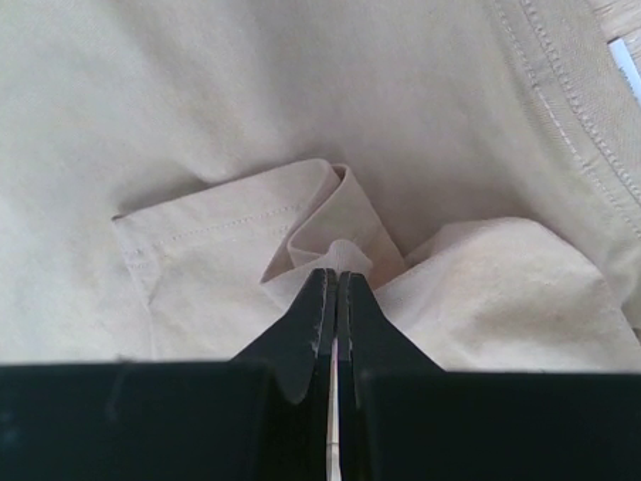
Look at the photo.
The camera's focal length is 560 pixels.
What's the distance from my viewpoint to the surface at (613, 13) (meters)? about 0.156 m
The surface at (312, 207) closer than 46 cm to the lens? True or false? true
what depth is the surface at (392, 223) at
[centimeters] about 20.3 cm
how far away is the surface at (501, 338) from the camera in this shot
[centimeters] about 19.6 cm
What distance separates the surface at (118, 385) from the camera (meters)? about 0.035 m
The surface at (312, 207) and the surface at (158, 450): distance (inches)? about 6.7 in
